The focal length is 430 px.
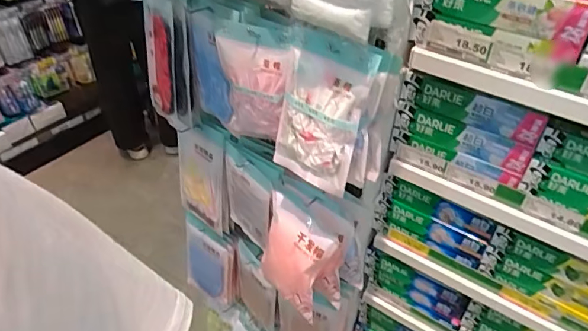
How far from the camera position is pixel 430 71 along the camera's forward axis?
2.203ft

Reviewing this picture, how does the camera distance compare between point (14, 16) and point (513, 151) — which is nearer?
point (513, 151)

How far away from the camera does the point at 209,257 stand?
1.082 metres

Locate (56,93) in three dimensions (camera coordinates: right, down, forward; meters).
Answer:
(-1.251, -0.380, 2.353)

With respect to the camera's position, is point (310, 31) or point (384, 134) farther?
point (384, 134)

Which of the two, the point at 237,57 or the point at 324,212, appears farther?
the point at 324,212

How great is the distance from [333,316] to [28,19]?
87.19 inches

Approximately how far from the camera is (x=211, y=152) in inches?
34.48

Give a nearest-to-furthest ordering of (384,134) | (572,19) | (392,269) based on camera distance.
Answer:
(572,19) < (384,134) < (392,269)

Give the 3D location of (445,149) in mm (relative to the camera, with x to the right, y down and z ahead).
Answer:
(271, -28, 743)

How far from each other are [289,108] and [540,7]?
0.363 metres

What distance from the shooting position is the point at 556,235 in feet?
2.255

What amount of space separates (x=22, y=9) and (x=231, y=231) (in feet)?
6.297

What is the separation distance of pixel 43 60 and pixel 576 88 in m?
2.426

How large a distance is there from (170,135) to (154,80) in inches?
65.75

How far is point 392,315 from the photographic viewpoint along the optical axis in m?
1.084

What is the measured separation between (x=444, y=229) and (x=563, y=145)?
0.277 meters

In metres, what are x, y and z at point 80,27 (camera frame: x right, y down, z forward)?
(-1.070, -0.694, 2.240)

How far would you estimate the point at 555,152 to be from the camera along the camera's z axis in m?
0.644

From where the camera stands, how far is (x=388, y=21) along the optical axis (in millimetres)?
492

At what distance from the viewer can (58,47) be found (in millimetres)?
2345

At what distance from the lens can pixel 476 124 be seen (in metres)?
0.691

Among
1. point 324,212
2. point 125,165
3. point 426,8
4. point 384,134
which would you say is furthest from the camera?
point 125,165
